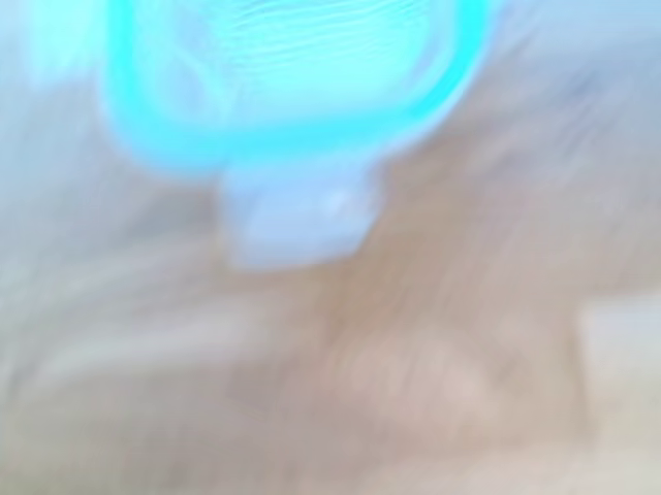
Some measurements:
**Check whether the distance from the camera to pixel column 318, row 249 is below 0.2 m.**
No

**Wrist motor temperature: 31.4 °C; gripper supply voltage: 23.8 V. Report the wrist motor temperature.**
The wrist motor temperature is 31.4 °C.

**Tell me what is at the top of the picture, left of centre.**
A clear item with a cyan rim

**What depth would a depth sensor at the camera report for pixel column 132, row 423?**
0.258 m

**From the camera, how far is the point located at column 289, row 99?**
0.270 m

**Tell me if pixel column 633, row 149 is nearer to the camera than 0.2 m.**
No

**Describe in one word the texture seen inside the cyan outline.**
Rippled

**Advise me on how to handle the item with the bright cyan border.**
Grip it gently by its edge and keep it level in case it has something inside.

